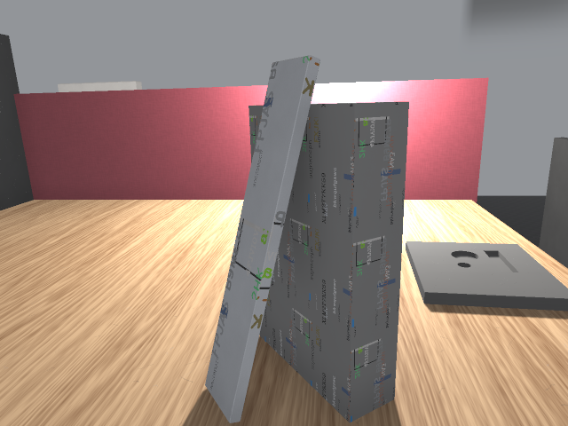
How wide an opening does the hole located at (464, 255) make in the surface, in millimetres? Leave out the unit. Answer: 35
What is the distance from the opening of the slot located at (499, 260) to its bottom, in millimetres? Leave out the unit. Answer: 7
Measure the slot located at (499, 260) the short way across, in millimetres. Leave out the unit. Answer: 20
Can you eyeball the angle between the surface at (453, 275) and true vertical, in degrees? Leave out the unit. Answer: 90
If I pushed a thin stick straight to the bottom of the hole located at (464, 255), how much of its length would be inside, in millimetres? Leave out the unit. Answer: 7
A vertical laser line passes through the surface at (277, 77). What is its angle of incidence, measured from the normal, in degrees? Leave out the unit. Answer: 74
